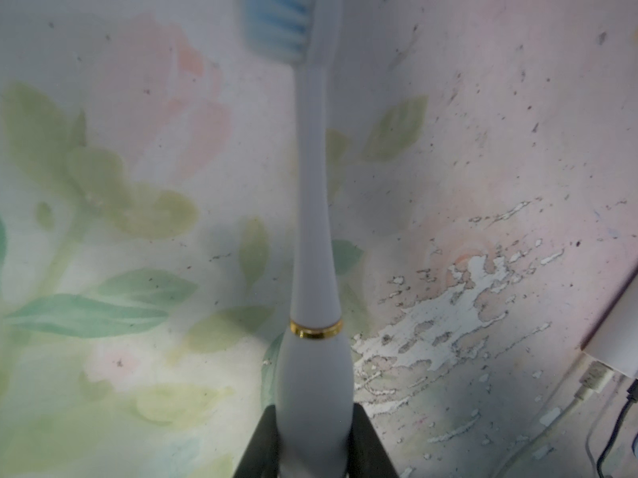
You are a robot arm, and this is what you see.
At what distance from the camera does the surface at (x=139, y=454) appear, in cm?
10.9 centimetres
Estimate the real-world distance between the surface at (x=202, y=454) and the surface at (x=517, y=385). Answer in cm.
19.5 centimetres
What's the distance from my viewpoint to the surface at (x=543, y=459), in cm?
21.2 centimetres
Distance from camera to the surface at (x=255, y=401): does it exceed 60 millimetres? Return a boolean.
true
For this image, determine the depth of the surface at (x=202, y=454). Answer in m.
0.118 metres
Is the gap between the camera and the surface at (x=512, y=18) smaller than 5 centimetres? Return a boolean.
false
